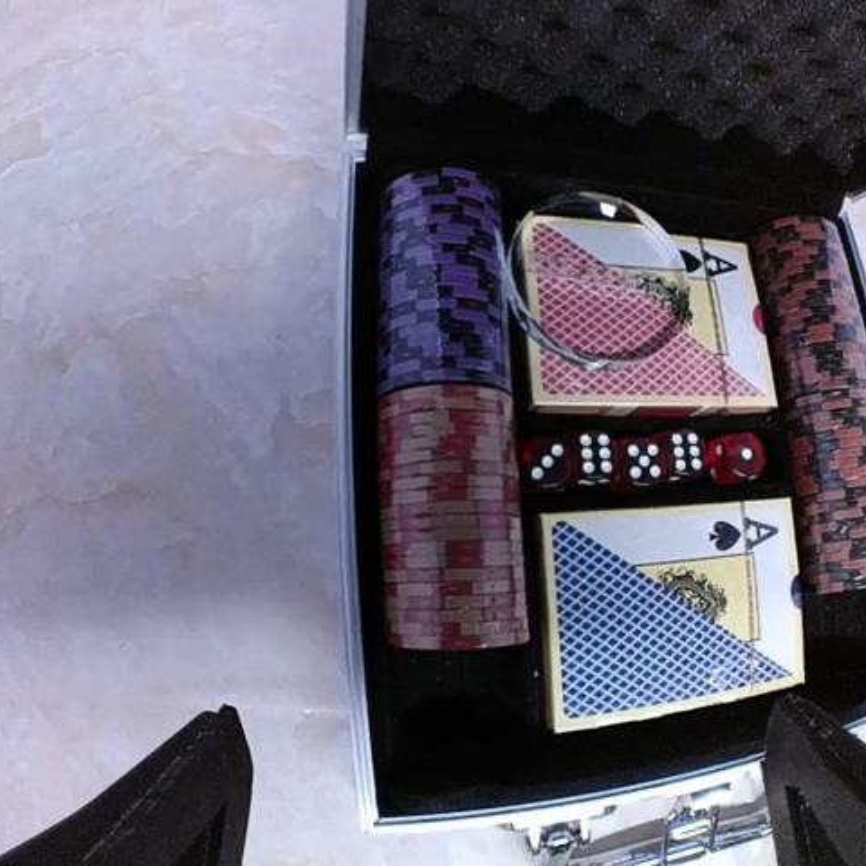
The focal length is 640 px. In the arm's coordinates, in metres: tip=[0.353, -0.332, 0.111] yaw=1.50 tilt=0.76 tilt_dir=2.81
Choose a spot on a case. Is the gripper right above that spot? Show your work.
Case: at (451, 753)
Where the gripper would land: (434, 688)
Offset right in the image ≈ 0.003 m
Offset up in the image ≈ -0.019 m
Image right, in the arm's axes = (cos(yaw), sin(yaw)) = (cos(1.50), sin(1.50)) = (0.071, 0.997)
Image up, in the arm's axes = (-sin(yaw), cos(yaw)) = (-0.997, 0.071)
Move = offset right * image right + offset up * image up = 0.003 * (0.071, 0.997) + (-0.019) * (-0.997, 0.071) = (0.019, 0.002) m
Goal = tip + move = (0.353, -0.332) + (0.019, 0.002) = (0.372, -0.330) m
Length of the move = sqrt(0.019^2 + 0.002^2) = 0.019 m
Lined up (within 0.02 m)? 0.019 < 0.02, so yes
